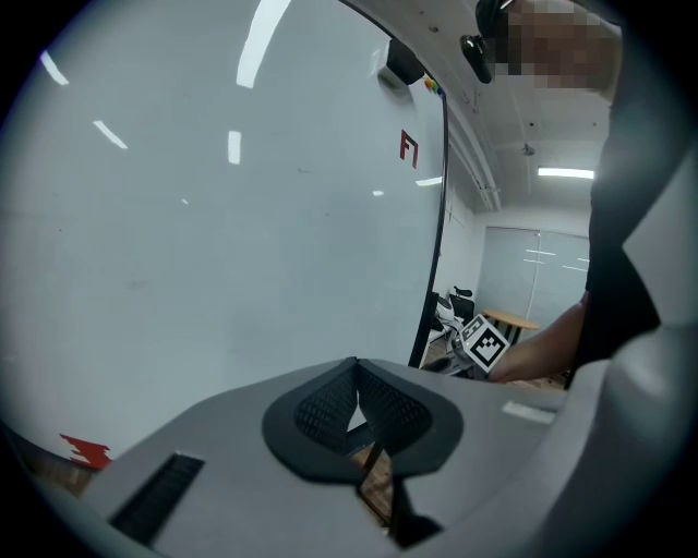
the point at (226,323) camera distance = 127 millimetres
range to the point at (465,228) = 2685 millimetres
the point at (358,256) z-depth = 205 millimetres
